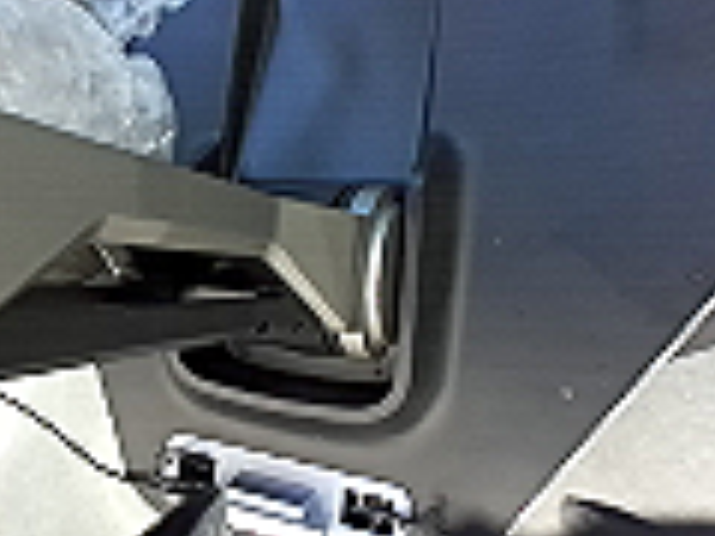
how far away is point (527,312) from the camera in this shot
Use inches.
The camera is 14 in from point (527,312).
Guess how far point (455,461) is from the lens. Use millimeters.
378 mm, roughly.
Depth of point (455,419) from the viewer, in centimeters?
Roughly 38 cm from the viewpoint.
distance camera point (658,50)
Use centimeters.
I'd say 36 cm.
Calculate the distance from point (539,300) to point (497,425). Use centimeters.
It comes to 9 cm.
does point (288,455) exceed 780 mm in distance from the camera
no
